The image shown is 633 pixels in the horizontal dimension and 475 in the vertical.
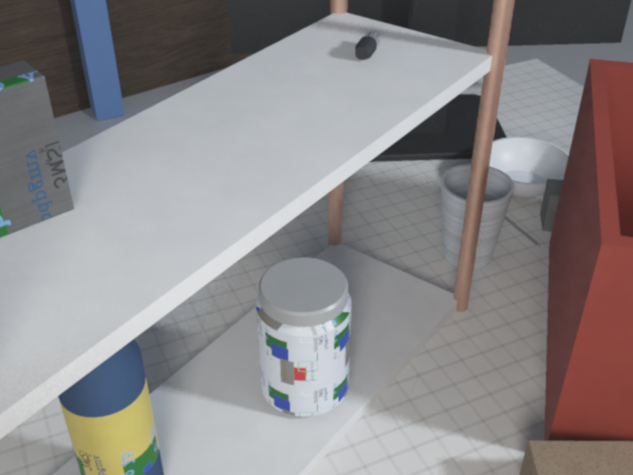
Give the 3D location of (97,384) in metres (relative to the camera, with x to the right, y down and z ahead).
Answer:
(-0.142, 0.095, 0.505)

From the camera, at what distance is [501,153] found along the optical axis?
1.000m

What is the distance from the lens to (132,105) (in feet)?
9.075

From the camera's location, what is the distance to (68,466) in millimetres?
627

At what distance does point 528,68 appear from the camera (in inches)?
49.31

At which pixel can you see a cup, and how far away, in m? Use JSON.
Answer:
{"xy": [490, 214], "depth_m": 0.791}

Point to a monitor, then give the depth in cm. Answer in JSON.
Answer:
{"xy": [436, 13], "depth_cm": 96.5}

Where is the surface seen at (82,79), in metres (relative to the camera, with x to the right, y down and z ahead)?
(-0.804, -0.541, 2.685)

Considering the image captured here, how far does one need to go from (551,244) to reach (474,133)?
26.1cm

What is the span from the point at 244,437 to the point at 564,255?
12.92 inches

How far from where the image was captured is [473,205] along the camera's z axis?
71.6 centimetres

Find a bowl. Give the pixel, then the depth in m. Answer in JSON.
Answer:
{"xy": [529, 163], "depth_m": 1.001}

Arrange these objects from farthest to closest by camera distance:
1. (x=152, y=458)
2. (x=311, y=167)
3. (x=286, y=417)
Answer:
1. (x=286, y=417)
2. (x=152, y=458)
3. (x=311, y=167)

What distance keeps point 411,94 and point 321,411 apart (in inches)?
10.72

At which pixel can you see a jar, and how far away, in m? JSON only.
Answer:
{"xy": [304, 336], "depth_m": 0.605}

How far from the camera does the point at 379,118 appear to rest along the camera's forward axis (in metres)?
0.547

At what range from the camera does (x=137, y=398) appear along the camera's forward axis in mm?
534

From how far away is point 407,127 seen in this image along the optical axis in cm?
55.4

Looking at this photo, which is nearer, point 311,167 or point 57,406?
point 311,167

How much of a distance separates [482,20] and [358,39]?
0.402 meters

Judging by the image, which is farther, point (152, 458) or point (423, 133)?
point (423, 133)
